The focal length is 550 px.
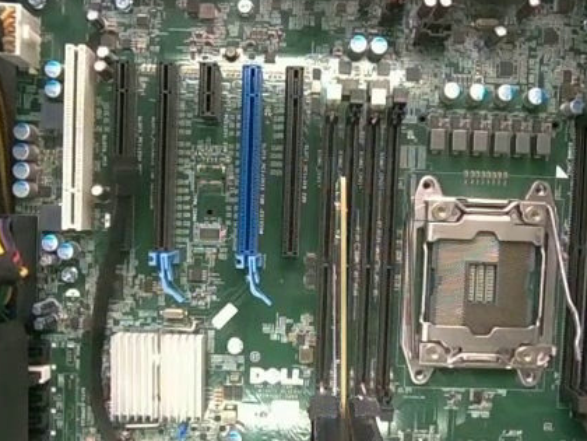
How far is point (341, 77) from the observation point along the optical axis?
27.2 centimetres

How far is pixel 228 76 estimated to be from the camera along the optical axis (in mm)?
272

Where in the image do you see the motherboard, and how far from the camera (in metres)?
(283, 322), 0.272 metres

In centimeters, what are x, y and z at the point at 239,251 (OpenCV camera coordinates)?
(-2.5, 1.5, 26.3)

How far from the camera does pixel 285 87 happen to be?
268mm

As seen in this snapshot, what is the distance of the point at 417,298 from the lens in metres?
0.269

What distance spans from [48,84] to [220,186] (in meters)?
0.093

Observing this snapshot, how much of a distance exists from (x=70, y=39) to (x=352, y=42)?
13.6 cm

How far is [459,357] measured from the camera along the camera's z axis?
0.875ft

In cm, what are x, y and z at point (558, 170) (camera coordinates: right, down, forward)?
(13.2, -2.5, 27.1)

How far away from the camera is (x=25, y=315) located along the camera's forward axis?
258mm

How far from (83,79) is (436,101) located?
0.550 ft

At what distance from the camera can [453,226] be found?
0.875 feet

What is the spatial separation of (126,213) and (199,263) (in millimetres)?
42

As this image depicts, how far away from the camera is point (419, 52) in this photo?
27.1 centimetres
